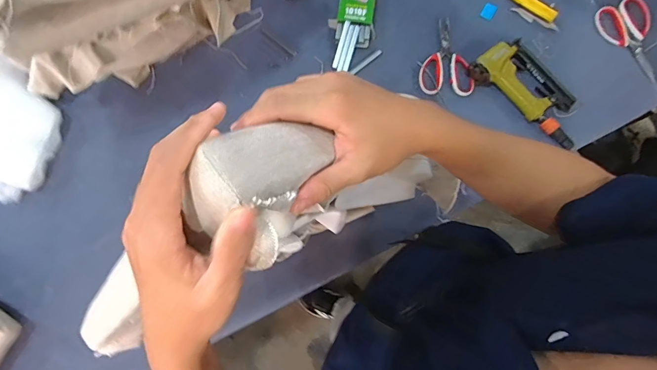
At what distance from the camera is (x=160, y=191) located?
0.233 metres

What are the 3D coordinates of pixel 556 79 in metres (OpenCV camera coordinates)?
(0.476, -0.220, 0.811)

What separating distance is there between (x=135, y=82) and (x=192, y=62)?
12.7cm

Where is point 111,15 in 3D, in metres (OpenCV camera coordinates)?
(-0.347, -0.271, 0.623)

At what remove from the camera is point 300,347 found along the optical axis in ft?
5.039

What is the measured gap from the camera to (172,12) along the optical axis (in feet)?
2.430

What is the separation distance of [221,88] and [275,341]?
1.073m

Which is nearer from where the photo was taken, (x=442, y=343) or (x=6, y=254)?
(x=442, y=343)

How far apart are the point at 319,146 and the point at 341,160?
0.021 meters

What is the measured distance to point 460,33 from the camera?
856mm

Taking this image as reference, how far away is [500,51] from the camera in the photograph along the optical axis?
31.38 inches

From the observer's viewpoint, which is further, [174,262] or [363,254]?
[363,254]

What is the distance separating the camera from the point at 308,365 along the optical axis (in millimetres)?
1538

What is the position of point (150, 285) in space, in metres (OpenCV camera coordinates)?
(-0.110, 0.062, 0.241)

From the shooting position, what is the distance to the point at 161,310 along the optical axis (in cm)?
24.7

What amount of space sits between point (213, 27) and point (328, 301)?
0.995m

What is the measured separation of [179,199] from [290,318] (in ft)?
4.406

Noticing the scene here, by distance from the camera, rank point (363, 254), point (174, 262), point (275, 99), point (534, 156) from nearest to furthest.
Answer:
point (174, 262) < point (275, 99) < point (534, 156) < point (363, 254)

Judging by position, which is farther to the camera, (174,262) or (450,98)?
(450,98)

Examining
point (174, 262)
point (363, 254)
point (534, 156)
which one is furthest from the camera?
point (363, 254)

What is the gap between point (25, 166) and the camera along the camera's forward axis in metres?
0.791

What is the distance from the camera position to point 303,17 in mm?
882

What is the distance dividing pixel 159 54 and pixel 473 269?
30.34 inches
